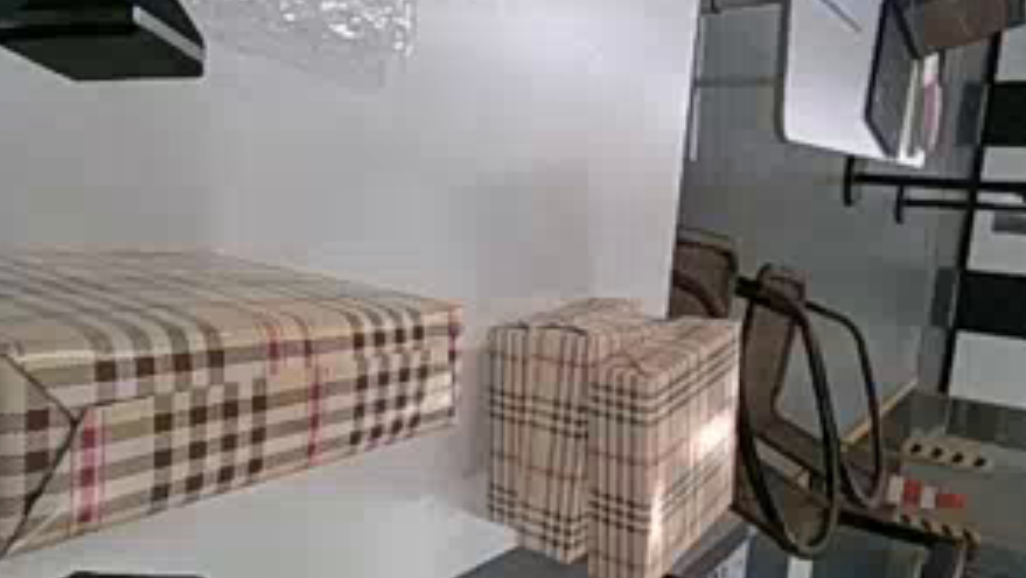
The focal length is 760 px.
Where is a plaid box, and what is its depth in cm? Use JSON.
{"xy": [663, 387], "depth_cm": 31.7}
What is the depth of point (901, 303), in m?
6.46
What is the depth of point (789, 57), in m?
0.99
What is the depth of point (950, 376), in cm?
890.7
